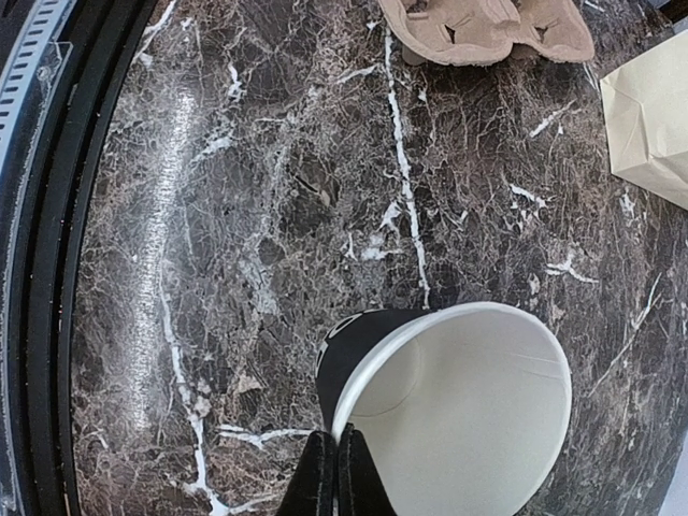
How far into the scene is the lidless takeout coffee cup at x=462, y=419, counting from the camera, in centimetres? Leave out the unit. 14.3
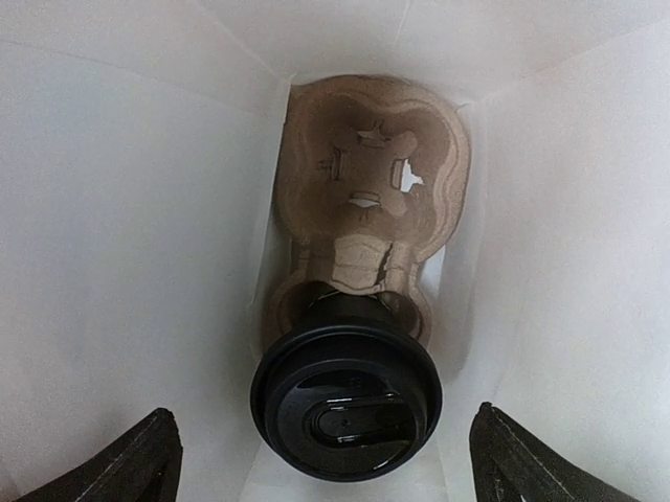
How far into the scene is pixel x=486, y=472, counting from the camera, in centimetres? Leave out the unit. 8.3
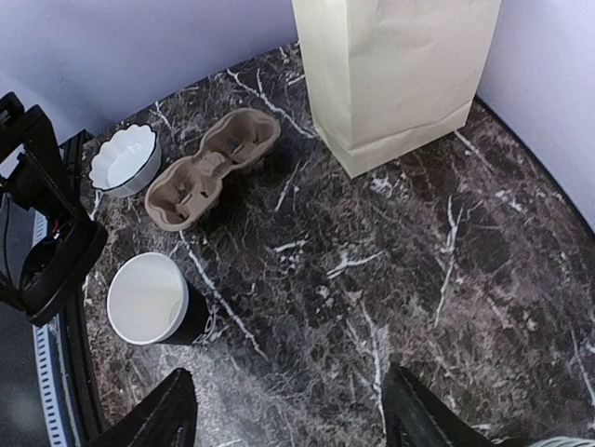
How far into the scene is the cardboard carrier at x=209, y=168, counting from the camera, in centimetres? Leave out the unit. 41.1
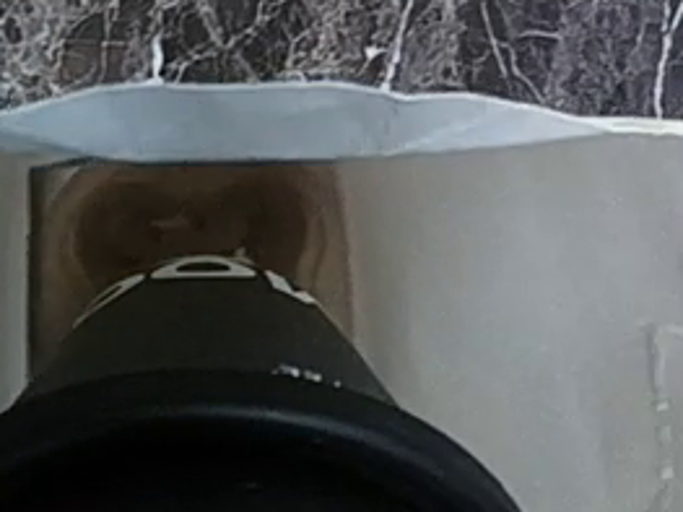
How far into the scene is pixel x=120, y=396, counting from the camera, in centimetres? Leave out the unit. 8.1
